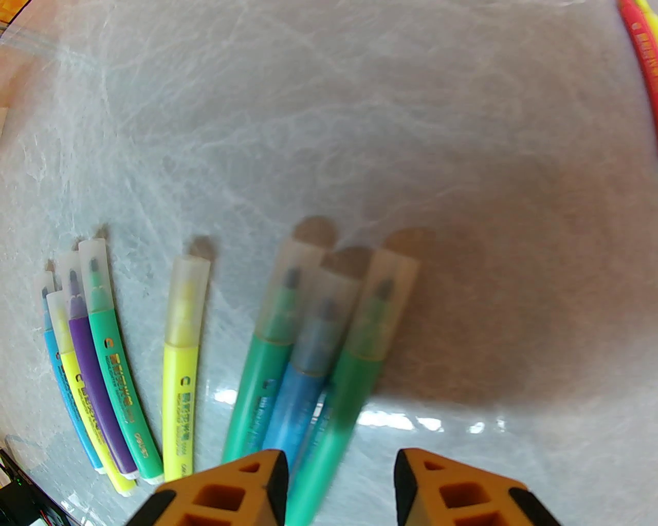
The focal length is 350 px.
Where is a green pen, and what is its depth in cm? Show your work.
Location: (347, 411)
Opposite edges: (329, 384), (368, 398)
Apparent span = sqrt((368 - 329)^2 + (398 - 384)^2) = 41 px
Actual span ≈ 1.4 cm
Depth = focal length * actual span / apparent span = 350 * 1.4 / 41 = 12.0 cm
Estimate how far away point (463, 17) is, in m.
0.100
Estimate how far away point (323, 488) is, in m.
0.122
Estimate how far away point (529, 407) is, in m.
0.113
